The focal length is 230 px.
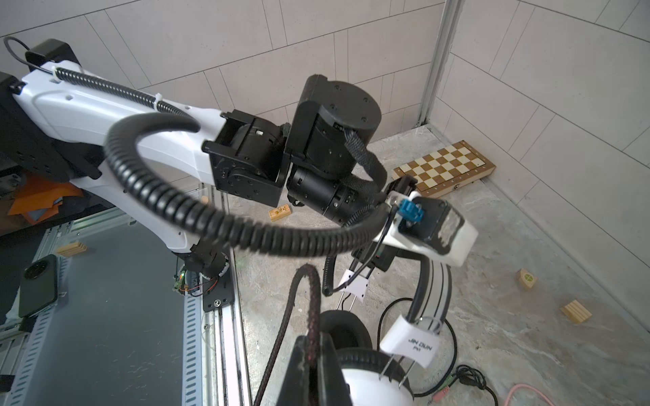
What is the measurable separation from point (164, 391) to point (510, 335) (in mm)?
680

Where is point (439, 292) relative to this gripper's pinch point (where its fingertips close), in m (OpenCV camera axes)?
(0.117, 0.014, 0.115)

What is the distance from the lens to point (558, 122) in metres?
0.467

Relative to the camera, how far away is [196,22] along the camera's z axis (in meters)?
0.482

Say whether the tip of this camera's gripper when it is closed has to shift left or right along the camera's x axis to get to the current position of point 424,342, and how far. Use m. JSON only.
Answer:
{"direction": "right", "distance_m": 0.097}

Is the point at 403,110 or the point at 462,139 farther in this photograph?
the point at 403,110

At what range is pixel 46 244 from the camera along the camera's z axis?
70.5cm

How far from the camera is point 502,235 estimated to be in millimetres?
540

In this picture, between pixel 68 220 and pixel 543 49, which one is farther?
pixel 68 220

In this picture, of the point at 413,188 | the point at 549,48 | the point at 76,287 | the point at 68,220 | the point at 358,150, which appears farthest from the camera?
the point at 68,220

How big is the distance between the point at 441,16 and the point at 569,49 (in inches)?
12.39

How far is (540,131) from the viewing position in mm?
503

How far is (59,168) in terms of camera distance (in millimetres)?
261

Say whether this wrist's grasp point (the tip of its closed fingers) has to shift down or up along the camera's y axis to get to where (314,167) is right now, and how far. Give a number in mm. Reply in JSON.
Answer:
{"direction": "up", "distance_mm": 96}

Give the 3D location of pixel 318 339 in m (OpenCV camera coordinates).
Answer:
(0.002, 0.043, 0.087)

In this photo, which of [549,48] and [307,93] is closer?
[307,93]

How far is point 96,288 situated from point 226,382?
1.467 feet

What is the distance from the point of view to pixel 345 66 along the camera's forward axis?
25.03 inches

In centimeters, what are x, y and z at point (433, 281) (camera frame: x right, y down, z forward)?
(11.1, 5.5, 21.0)

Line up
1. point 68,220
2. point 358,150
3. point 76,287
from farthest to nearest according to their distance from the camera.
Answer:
point 68,220, point 76,287, point 358,150

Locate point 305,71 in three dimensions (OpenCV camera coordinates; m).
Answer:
(-0.022, -0.370, 0.614)

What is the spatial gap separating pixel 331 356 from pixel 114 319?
694mm

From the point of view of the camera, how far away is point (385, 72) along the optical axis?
68.2 centimetres

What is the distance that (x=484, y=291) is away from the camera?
480mm

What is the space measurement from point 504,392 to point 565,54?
0.585 metres

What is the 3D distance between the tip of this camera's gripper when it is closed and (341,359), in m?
0.168

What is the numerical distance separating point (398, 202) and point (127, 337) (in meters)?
0.653
